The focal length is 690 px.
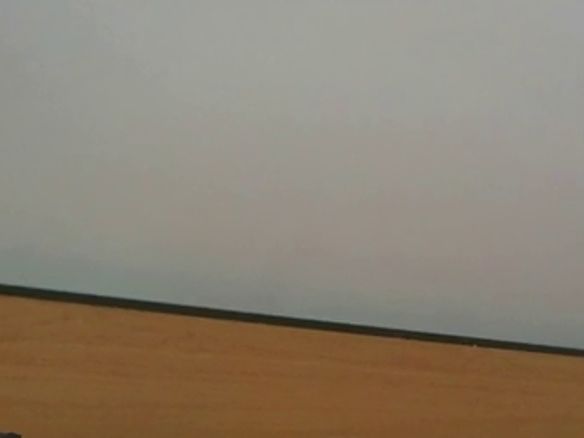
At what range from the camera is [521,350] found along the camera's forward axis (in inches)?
31.74

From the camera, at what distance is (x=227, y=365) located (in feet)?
1.961

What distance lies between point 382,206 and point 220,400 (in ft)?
0.797

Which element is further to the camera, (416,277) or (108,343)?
(416,277)

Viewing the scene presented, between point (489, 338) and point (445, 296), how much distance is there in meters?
0.101

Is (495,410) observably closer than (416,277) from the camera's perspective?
Yes

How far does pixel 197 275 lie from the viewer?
0.667 m

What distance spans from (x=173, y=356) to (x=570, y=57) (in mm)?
450

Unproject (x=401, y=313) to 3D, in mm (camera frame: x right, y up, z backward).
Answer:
(122, -105, -751)

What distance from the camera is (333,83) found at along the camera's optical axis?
23.33 inches

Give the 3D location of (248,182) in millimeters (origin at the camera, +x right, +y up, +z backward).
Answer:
(-38, 33, -626)

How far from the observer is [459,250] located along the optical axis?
2.367 ft

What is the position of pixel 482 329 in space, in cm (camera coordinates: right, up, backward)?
(22.5, -13.0, -79.3)

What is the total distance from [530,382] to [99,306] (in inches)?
17.52

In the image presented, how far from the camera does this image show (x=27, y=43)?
1.724 feet

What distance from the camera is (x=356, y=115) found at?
0.612 m

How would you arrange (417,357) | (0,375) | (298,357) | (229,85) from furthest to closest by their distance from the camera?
1. (417,357)
2. (298,357)
3. (229,85)
4. (0,375)

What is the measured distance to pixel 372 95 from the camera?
1.989 feet

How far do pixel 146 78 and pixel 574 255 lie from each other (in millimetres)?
507

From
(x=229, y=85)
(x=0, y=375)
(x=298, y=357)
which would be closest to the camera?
(x=0, y=375)

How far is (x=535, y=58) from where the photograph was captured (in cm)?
62.1

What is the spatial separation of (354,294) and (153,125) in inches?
10.93

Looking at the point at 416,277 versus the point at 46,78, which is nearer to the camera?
the point at 46,78
